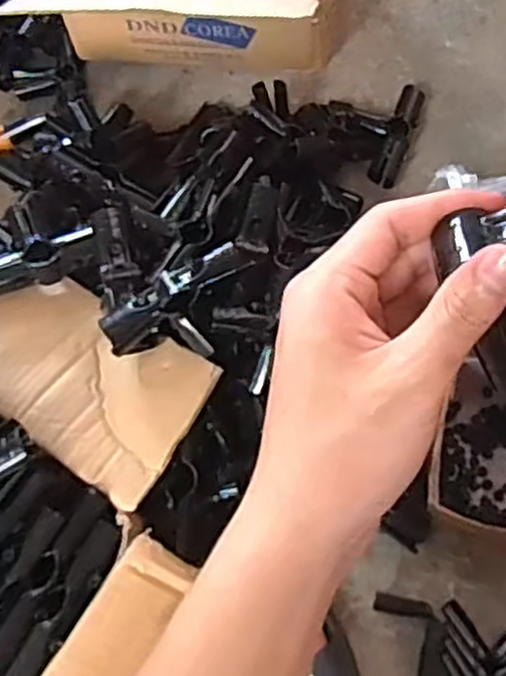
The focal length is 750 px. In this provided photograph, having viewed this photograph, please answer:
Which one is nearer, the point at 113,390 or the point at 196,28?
the point at 113,390

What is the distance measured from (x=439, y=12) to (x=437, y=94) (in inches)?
5.19

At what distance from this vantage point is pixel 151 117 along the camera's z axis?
98.1cm

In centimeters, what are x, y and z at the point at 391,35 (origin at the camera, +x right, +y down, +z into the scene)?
(18.1, -40.1, 93.1)

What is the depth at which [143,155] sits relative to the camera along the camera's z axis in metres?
0.856

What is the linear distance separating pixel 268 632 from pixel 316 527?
0.114 ft

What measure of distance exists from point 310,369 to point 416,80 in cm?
74.2

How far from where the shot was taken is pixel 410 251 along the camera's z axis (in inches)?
11.87

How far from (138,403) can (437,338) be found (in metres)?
0.476

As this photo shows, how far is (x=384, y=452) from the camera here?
0.259m

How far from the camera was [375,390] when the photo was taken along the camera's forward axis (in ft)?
0.855

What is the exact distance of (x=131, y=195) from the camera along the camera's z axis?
31.14 inches

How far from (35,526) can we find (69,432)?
0.266 feet

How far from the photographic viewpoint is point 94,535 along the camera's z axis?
665 mm

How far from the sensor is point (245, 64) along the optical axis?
37.20 inches

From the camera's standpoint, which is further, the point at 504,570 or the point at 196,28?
the point at 196,28

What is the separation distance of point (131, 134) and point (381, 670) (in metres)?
0.602

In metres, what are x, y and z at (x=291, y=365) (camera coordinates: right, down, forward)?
(0.015, 0.009, 0.279)

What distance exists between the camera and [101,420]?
2.318ft

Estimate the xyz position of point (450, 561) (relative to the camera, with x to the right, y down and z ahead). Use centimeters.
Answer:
(19.0, 20.8, 73.4)
